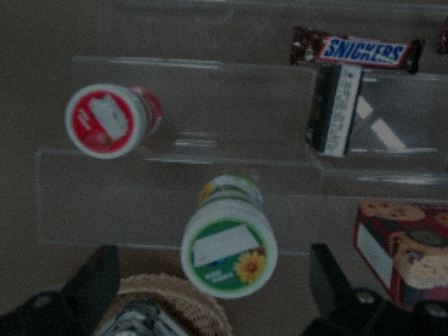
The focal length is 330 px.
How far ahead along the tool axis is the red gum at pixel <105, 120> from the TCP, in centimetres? Approximately 8.6 cm.
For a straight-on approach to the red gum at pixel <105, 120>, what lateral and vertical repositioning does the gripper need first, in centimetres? Left by 8.5 cm / up by 5.4 cm.
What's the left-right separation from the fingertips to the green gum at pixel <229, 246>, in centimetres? Right by 0.6 cm.
